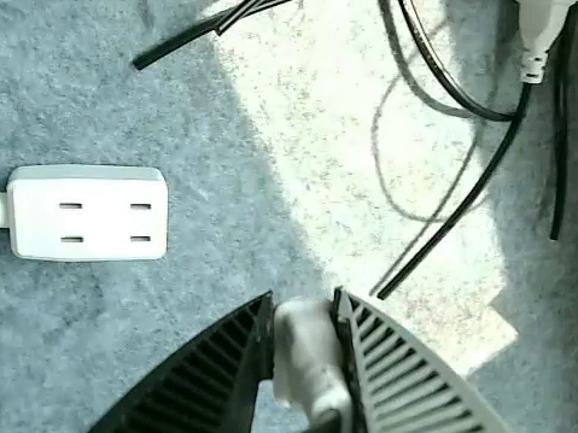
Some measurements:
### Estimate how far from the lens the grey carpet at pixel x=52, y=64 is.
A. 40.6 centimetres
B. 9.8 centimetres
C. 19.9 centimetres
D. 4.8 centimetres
C. 19.9 centimetres

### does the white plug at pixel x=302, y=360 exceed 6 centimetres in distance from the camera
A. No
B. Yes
B. Yes

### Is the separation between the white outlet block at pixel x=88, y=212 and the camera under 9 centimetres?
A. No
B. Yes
A. No

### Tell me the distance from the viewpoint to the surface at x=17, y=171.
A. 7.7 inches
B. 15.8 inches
A. 7.7 inches

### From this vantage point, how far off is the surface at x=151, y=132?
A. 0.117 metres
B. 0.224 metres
B. 0.224 metres

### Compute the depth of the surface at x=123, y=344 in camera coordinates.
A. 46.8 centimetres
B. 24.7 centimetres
B. 24.7 centimetres

